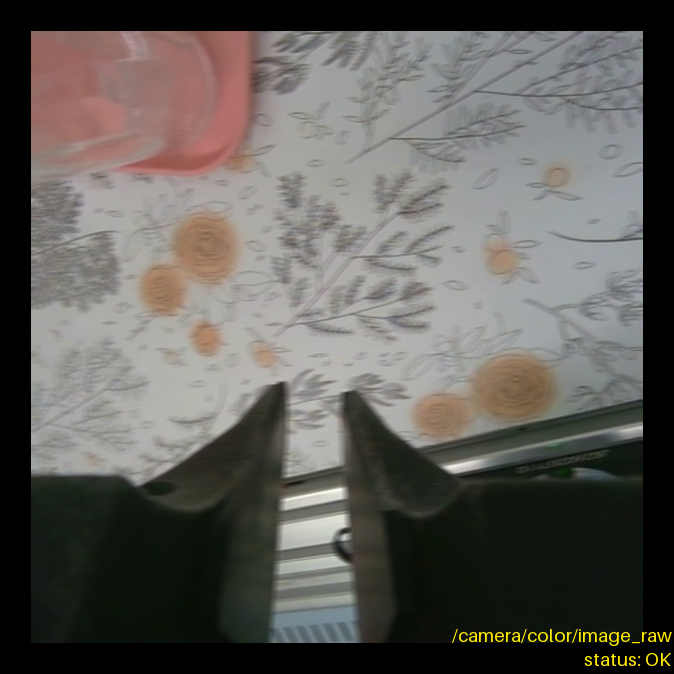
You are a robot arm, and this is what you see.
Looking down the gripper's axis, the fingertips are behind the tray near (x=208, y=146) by 15.7 cm.
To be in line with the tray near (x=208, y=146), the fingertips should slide 5.5 cm to the left.
